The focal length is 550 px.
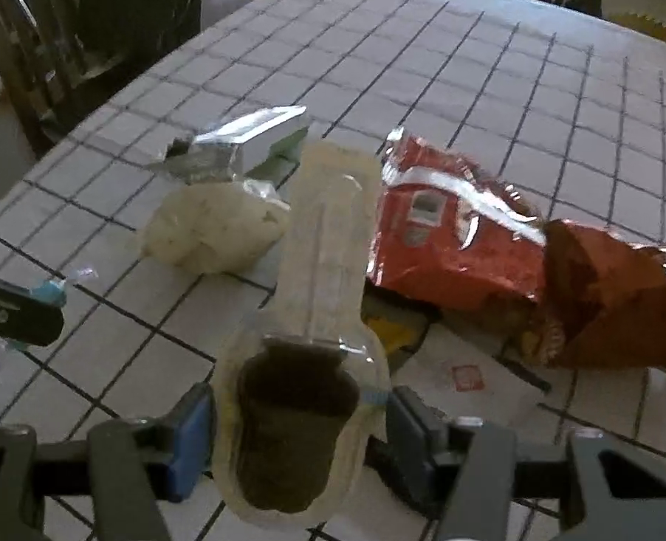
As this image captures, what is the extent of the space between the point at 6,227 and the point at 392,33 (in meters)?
0.358

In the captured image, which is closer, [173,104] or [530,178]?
[530,178]

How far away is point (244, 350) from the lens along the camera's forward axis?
137 mm

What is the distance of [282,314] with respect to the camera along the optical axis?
0.459 feet

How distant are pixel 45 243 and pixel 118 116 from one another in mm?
131

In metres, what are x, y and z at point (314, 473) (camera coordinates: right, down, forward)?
(-0.004, 0.051, 0.132)

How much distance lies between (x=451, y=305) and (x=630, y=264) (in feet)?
0.279

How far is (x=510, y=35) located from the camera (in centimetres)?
47.3

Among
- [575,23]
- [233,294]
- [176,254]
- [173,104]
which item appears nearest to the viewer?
[176,254]

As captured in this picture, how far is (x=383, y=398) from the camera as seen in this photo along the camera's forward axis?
13.3 centimetres

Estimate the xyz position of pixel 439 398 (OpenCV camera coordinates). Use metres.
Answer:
(0.044, 0.053, 0.221)

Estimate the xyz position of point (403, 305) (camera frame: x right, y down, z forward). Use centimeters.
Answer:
(3.1, 1.6, 24.4)

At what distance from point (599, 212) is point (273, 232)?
210mm

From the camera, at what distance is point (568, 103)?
0.397 m

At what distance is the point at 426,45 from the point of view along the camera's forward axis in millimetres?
450

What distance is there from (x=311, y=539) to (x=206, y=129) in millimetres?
276

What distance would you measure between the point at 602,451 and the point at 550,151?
12.49 inches

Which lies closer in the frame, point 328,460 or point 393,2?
point 328,460

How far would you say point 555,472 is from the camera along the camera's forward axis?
83 mm

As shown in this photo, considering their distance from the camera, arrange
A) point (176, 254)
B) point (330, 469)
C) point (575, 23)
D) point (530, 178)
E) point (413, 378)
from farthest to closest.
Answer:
point (575, 23)
point (530, 178)
point (176, 254)
point (413, 378)
point (330, 469)

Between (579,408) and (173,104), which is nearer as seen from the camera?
(579,408)

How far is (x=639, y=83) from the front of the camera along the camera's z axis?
16.95 inches

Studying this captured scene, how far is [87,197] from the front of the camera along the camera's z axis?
323 millimetres
